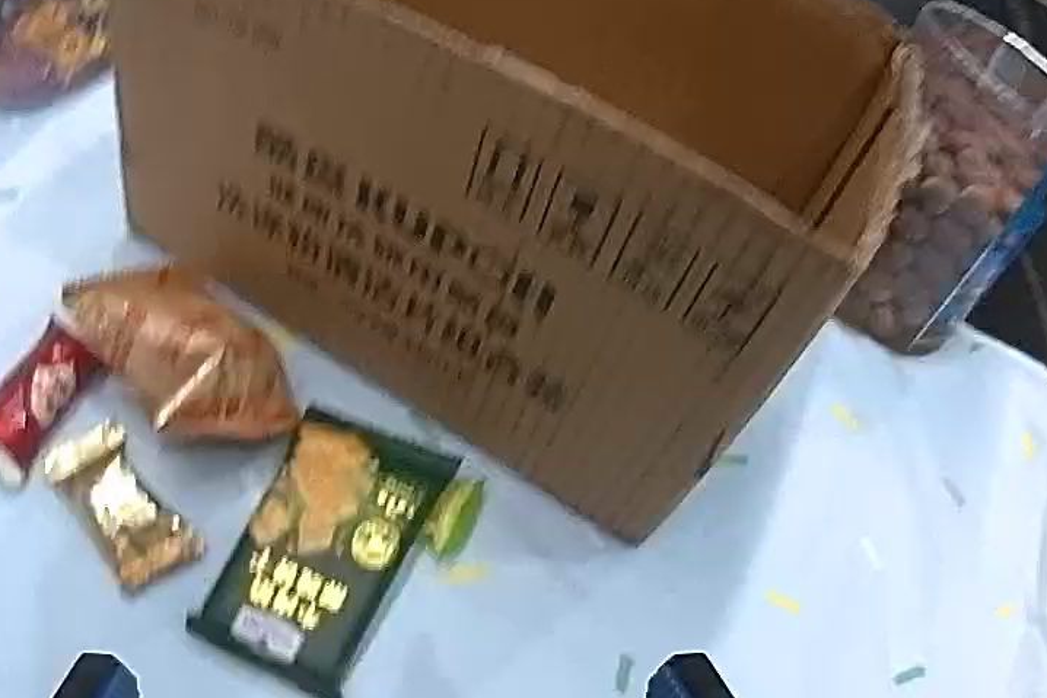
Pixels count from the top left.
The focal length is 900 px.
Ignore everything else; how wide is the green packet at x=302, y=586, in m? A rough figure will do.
roughly 0.05m
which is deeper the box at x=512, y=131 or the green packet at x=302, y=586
the green packet
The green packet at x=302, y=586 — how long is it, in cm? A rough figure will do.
roughly 8cm
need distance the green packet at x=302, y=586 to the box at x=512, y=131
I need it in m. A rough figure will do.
roughly 0.14m
